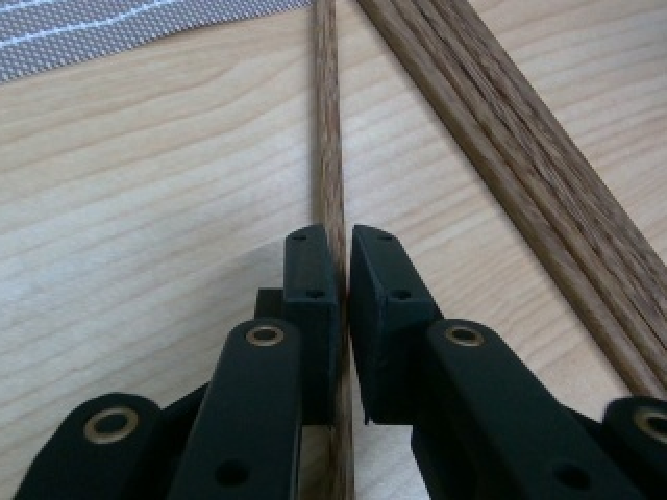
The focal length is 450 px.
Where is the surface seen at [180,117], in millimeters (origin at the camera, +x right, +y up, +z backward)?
(-44, 38, -125)

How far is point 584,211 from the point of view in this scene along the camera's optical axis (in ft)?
0.46

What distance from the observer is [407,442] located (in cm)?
10.0

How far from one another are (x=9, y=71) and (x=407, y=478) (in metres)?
0.15

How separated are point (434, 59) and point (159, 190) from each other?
9.8cm

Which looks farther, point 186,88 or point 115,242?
point 186,88

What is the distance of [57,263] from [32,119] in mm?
44

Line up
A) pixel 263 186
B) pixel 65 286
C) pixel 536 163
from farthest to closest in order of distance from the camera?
pixel 536 163 > pixel 263 186 > pixel 65 286

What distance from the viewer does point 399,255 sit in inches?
3.60

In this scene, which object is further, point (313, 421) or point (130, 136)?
point (130, 136)

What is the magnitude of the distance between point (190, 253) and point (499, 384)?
7.7cm

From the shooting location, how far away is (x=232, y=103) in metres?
0.13

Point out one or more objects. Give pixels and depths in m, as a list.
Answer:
- single chopstick (328,126): 0.133 m

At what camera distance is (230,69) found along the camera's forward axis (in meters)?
0.14

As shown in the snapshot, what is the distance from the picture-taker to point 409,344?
0.08 m

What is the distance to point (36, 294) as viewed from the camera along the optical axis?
0.323 ft

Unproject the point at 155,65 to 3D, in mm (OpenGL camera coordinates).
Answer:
(-53, 55, -130)

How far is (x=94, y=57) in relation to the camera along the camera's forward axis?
0.13 metres
